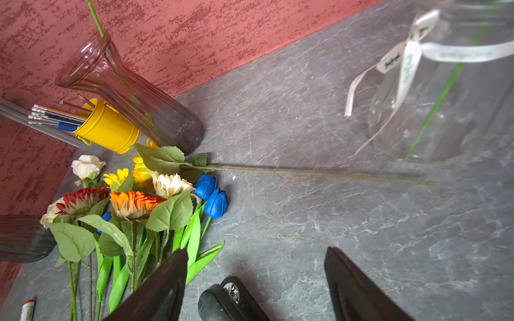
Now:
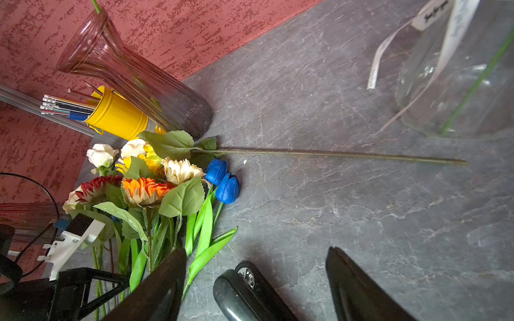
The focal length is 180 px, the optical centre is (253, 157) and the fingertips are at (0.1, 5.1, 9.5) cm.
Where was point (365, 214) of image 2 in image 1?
[343, 229]
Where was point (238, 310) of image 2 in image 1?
out of view
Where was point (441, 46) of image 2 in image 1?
[397, 88]
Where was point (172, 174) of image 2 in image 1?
[162, 187]
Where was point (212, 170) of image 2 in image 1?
[201, 185]
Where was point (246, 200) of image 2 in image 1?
[234, 215]
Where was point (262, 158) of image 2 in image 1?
[250, 174]
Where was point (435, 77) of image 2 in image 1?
[395, 112]
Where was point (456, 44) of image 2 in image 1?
[407, 88]
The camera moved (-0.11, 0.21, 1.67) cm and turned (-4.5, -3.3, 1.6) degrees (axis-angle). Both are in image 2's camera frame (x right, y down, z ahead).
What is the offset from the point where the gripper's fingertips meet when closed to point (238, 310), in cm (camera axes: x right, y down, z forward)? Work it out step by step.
Match in image 1: out of view, so can't triangulate
Depth by eye ≈ 17.9 cm
Right of the camera ≈ -1.5 cm
Down from the camera ≈ 14.2 cm
From the fingertips = (right, down, depth) − fingertips = (-1.5, 14.2, 17.9) − (0.1, 5.1, 9.5) = (-1.6, 9.1, 8.4) cm
Between the fingers? no
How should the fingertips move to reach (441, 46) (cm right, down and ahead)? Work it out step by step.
Match in image 1: (397, 88)
Lens distortion: small
Corrected for the turn = (397, 88) rotated by (4.5, 3.3, -1.6) degrees = (418, 63)
Shift in x = 418 − 441 = -23 px
Pixels from centre = 418 − 253 = 165 px
Depth = (focal length × move right − pixels from centre × move ahead) ÷ shift = (180 × (-0.11) − 165 × 1.67) ÷ (-23) = (-19.8 − 275.55) ÷ (-23) = -295.35 ÷ (-23) = 12.8 cm
Right of the camera ≈ 13.4 cm
Down from the camera ≈ -7.3 cm
From the fingertips = (right, down, depth) − fingertips = (13.4, -7.3, 12.8) − (0.1, 5.1, 9.5) = (13.3, -12.4, 3.3) cm
Between the fingers? no
